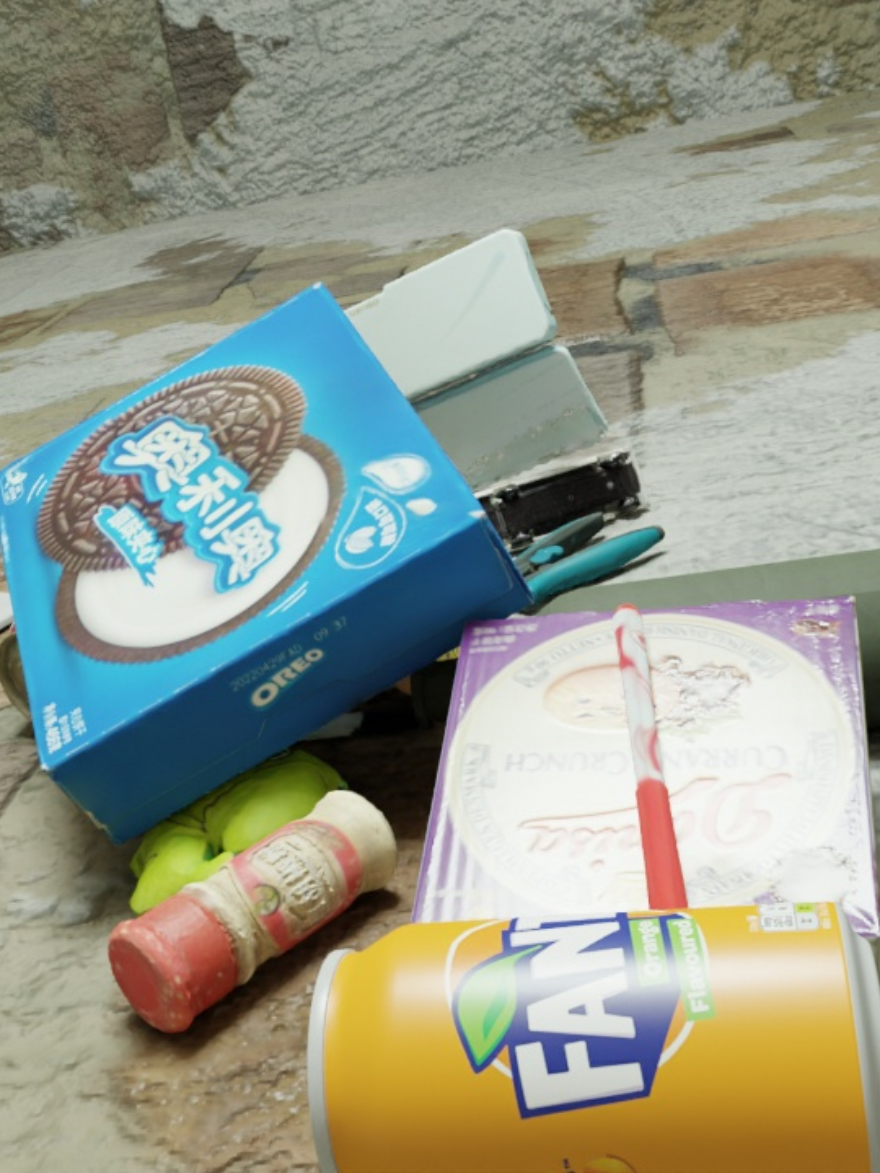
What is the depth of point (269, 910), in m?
0.512
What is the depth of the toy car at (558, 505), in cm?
87.0
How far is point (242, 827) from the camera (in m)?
0.579
